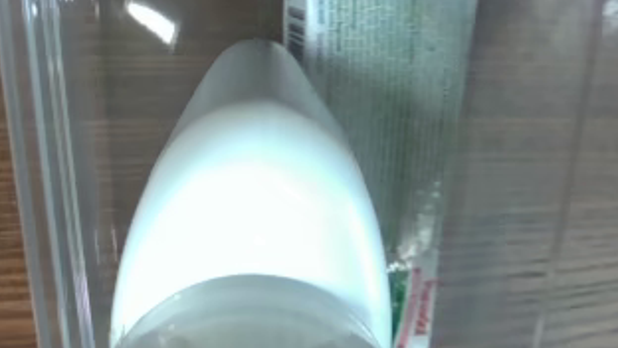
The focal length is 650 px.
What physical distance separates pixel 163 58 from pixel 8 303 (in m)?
0.098

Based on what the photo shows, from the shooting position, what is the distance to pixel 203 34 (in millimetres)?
195

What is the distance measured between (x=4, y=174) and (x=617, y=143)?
0.219 m

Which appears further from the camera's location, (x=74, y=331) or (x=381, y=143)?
(x=74, y=331)

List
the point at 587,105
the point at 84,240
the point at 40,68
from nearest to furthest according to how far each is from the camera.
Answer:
1. the point at 40,68
2. the point at 84,240
3. the point at 587,105

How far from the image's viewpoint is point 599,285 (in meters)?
0.275

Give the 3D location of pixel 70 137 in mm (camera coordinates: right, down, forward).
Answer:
(-75, -11, 195)

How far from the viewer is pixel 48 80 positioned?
0.614ft

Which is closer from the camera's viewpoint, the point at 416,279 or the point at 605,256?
the point at 416,279

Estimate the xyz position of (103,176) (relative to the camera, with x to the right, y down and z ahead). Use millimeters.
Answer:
(-66, 1, 202)

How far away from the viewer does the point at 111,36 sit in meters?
0.188

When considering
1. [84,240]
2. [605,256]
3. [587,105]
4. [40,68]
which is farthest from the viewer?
[605,256]

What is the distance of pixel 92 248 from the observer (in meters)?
0.209

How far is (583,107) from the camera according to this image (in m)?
0.243

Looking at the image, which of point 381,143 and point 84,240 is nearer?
point 381,143

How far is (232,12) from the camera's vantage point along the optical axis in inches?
7.69

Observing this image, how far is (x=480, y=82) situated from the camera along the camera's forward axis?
22.7cm

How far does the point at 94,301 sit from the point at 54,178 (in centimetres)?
4.6

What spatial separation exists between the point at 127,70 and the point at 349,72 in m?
0.068

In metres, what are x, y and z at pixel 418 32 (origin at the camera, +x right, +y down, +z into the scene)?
(0.030, -0.039, 0.178)

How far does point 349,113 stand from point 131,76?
68mm

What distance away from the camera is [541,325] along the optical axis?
275 mm

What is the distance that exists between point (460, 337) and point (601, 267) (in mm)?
64
